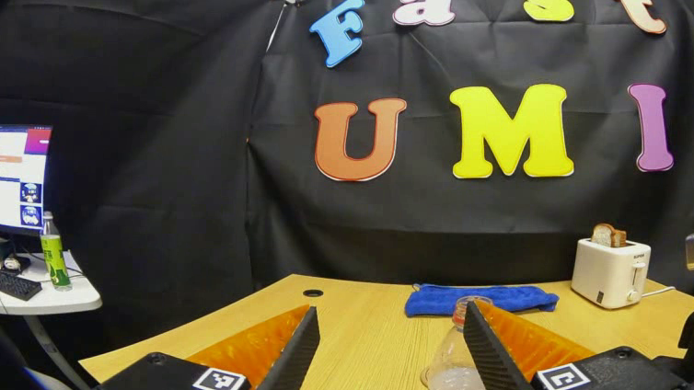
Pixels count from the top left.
Q1. Less than 70 centimeters from the camera: is that where the wooden table at (360, 366) is? Format: JSON
A1. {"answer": true}

